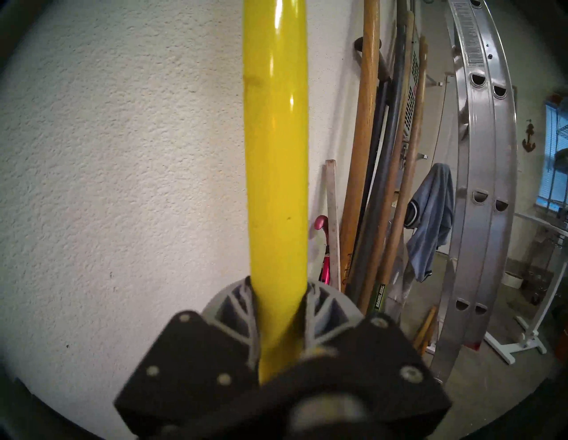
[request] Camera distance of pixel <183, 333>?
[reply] I'd say 6.9 centimetres.
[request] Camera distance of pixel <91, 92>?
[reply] I'd say 12.9 centimetres.
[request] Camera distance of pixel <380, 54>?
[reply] I'd say 46.1 centimetres.
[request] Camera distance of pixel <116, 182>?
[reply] I'd say 16.6 centimetres.
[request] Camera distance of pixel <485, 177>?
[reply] I'd say 47.0 centimetres.
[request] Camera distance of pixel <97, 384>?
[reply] I'd say 17.6 centimetres.
